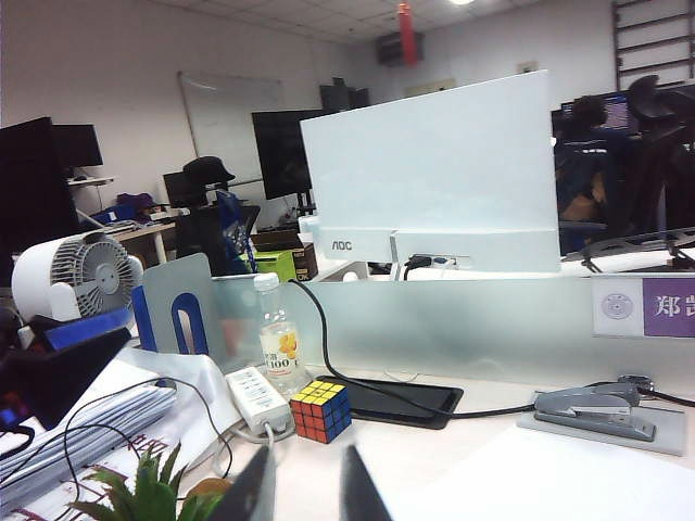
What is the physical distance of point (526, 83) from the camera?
0.76 m

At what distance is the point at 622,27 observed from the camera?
568.1 cm

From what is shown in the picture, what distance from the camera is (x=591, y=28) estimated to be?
223.59 inches

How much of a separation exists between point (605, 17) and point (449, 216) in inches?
237.48

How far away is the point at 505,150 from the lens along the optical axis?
808mm

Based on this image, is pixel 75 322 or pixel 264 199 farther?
pixel 264 199

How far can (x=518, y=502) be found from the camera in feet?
1.70

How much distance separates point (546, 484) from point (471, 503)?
85 millimetres

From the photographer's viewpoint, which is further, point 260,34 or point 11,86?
point 260,34

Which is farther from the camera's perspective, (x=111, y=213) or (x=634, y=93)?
(x=111, y=213)

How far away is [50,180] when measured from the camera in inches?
53.11

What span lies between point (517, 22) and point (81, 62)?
4.71m

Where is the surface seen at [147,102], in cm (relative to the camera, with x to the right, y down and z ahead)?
(-191.7, -145.1, 460.6)

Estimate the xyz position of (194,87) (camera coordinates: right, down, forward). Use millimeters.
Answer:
(-1617, -1747, 5050)

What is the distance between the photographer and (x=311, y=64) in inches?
254.30

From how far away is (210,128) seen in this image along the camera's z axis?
5182mm

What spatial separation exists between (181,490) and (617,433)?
1.768 feet
